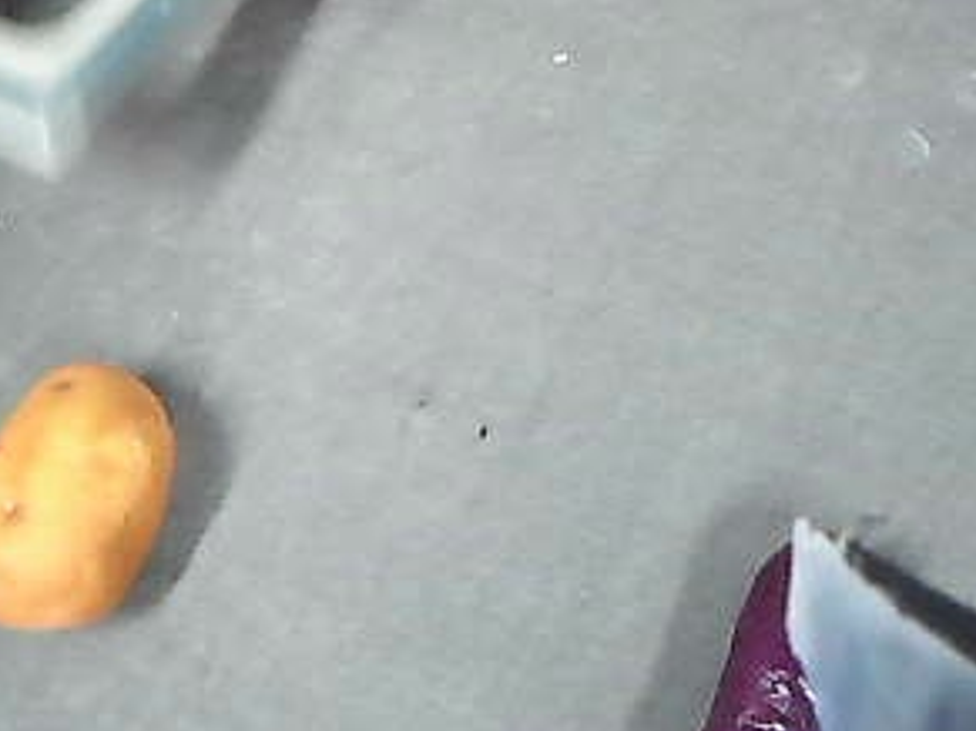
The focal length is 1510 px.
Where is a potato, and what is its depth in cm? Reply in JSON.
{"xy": [72, 484], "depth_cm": 47.9}
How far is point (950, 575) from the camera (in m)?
0.468
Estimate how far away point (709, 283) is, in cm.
52.6
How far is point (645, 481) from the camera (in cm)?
49.9
